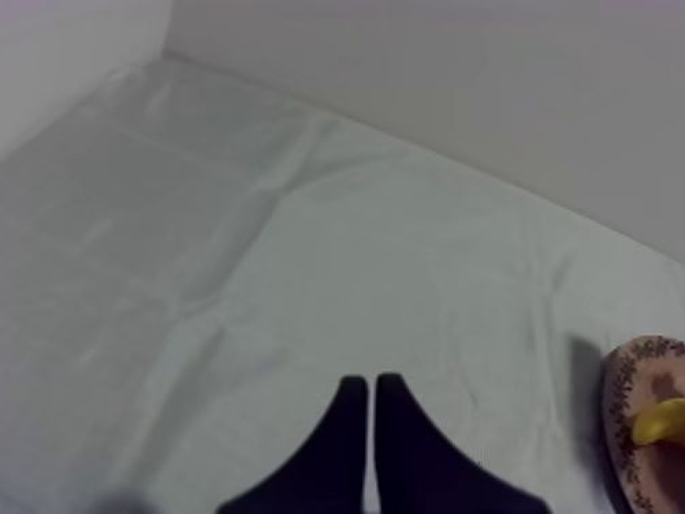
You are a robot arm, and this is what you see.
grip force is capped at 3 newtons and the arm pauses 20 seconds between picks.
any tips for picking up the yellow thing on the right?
grip it gently around the middle so it doesn't get squashed or knock what it's resting on.
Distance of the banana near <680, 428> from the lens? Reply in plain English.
Close to 13.8in.
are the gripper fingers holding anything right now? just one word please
no
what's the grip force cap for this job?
the grip force is capped at 3 newtons.
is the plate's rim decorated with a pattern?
yes, it has a dark pattern
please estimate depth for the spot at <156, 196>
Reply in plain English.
Roughly 17.7in.
